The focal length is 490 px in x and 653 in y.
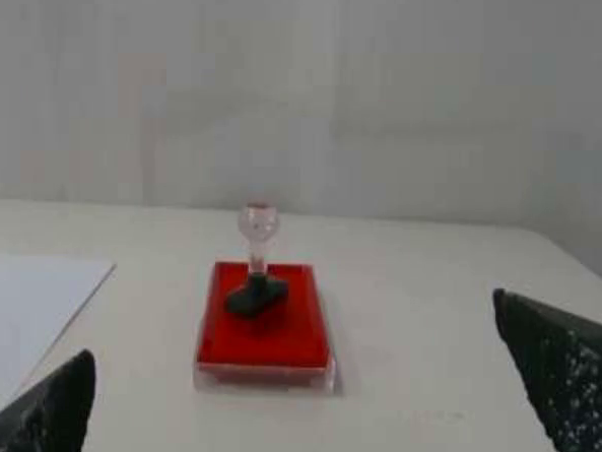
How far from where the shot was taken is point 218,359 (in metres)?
0.32

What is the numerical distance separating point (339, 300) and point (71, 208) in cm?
35.2

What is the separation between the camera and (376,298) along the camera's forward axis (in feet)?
1.48

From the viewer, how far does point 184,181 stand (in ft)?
2.02

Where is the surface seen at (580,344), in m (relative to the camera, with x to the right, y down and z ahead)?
(0.053, 0.017, 0.097)

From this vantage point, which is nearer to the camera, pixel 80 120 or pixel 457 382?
pixel 457 382

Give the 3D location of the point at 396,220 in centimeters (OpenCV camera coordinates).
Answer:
(12.2, -0.4, 64.9)

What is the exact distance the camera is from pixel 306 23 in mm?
580

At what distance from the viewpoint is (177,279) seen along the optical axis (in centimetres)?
44.8

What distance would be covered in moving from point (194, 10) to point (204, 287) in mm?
266

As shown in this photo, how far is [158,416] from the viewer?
0.937ft

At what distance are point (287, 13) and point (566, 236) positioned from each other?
0.42 meters

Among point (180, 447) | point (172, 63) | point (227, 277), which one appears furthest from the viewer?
point (172, 63)

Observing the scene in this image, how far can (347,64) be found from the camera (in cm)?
59.5

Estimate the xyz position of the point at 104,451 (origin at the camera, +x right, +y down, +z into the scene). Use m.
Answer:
(-0.108, 0.092, 0.257)

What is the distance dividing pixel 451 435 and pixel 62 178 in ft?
1.69

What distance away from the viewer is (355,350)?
0.37 meters

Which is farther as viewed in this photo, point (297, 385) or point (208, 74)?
point (208, 74)

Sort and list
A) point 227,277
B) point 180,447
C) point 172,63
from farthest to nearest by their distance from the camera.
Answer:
point 172,63
point 227,277
point 180,447

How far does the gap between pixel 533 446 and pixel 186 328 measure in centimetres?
24.4

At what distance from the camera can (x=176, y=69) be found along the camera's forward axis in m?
0.58

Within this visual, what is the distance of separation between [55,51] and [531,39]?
557mm
